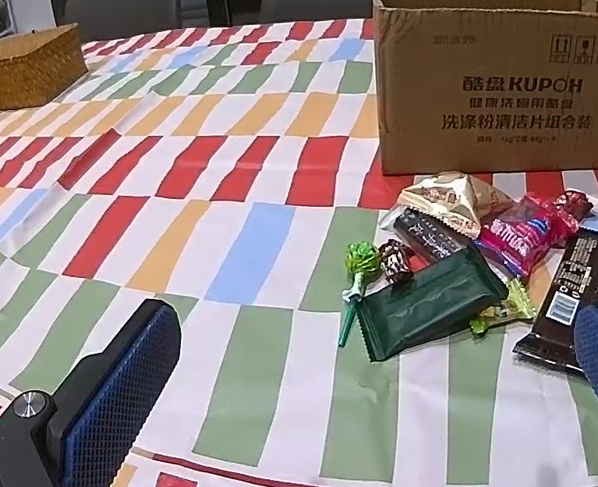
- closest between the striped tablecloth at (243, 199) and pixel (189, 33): striped tablecloth at (243, 199)
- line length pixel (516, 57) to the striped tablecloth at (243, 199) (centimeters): 25.7
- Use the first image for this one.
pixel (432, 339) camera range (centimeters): 28.2
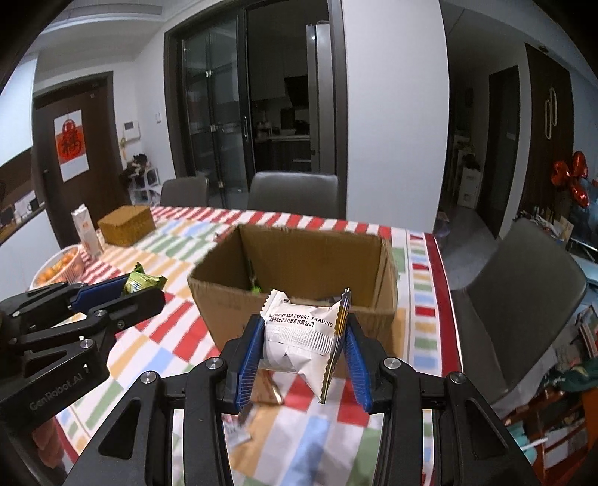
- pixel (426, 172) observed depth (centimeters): 115.3
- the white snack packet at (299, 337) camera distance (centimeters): 9.3
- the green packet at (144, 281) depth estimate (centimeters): 12.7
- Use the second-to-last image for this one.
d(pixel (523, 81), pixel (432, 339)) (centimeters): 21.4
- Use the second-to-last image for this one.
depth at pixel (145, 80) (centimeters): 70.2
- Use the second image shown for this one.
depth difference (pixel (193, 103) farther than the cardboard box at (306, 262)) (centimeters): 113.9
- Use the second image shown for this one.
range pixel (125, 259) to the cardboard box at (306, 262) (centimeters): 59.9
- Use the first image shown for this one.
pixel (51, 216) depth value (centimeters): 43.8
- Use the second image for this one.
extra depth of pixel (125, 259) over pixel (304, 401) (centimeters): 31.0
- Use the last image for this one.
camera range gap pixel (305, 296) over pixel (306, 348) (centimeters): 31.4
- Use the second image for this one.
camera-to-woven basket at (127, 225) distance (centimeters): 61.6
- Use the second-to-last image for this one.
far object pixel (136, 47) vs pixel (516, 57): pixel (136, 47)
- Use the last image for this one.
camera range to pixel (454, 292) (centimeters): 71.8
